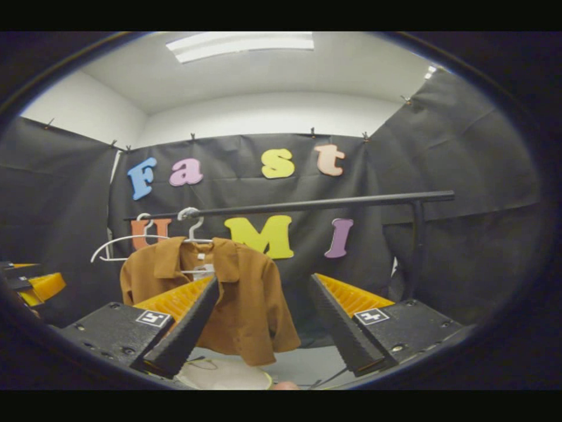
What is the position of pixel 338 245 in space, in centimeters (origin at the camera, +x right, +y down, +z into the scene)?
(34.4, 21.8, 108.6)

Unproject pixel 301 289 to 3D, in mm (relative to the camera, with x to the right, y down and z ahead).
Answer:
(133, 509, 1030)

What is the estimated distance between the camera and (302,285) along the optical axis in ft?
3.400

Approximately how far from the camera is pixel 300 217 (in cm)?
114.0

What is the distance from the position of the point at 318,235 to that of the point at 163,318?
3.521 feet

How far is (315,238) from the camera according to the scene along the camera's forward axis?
1096 millimetres

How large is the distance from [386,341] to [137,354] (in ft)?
0.329

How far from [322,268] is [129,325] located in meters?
1.104

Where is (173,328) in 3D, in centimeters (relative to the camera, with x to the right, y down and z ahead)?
(-5.2, 6.6, 6.7)

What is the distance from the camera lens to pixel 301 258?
1069 millimetres

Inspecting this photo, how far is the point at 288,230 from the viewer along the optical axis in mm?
1129

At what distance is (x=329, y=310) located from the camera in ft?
0.339

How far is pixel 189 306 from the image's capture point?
0.303ft

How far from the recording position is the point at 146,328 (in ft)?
0.175

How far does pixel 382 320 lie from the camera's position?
70mm

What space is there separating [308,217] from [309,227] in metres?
0.063
